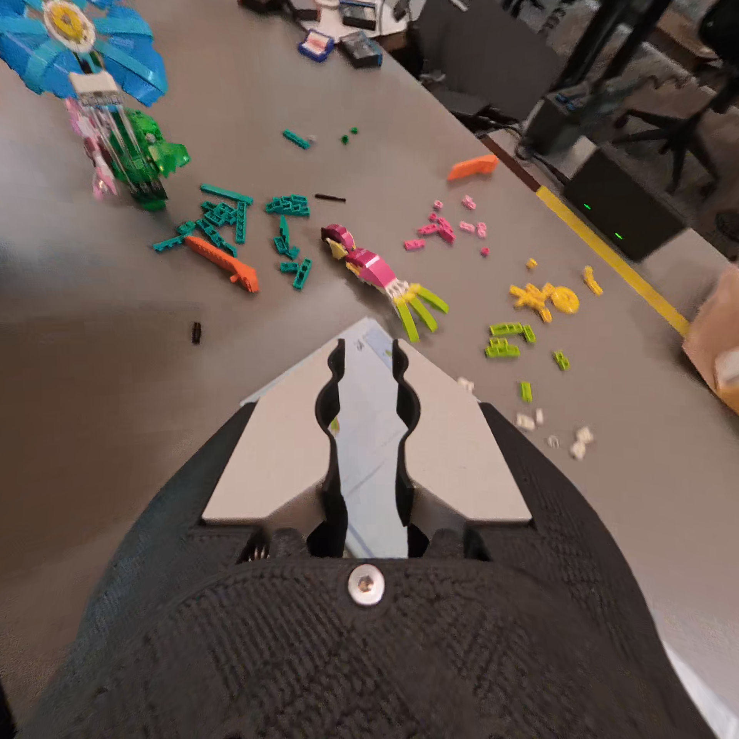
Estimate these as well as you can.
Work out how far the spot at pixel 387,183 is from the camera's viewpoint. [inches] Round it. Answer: I'd estimate 14 inches.
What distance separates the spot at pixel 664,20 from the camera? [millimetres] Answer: Approximately 2279 millimetres.
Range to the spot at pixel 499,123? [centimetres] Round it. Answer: It's 46 centimetres away.
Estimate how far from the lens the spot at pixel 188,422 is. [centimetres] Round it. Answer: I'd estimate 22 centimetres.
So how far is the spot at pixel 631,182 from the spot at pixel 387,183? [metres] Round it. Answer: They're about 0.26 metres apart.
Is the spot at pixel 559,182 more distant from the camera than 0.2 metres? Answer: Yep
